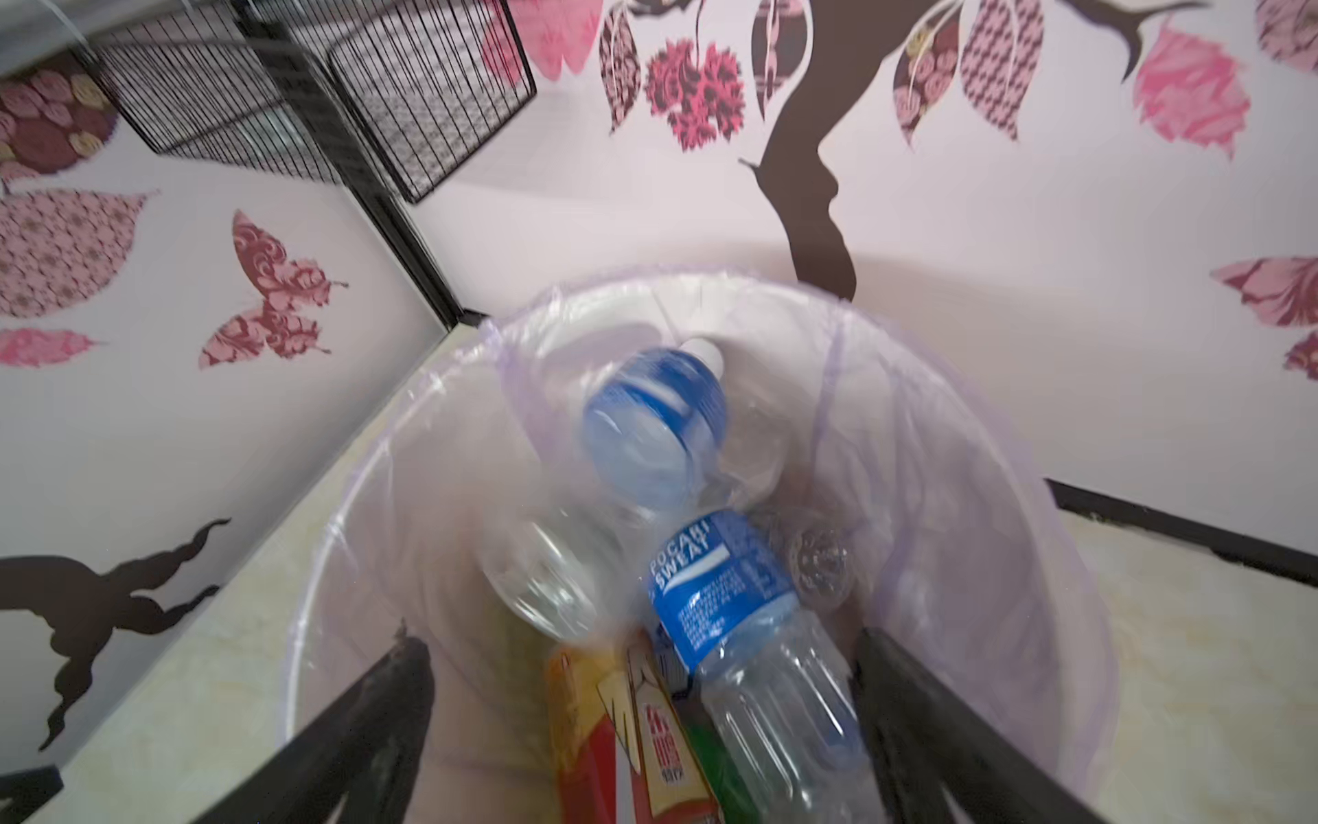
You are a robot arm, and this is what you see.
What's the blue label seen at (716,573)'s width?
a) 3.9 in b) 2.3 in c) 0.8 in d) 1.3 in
b) 2.3 in
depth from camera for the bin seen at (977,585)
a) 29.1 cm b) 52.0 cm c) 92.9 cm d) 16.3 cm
d) 16.3 cm
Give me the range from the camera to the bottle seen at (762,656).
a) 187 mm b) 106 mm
a) 187 mm
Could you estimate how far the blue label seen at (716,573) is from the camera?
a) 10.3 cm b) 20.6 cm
b) 20.6 cm
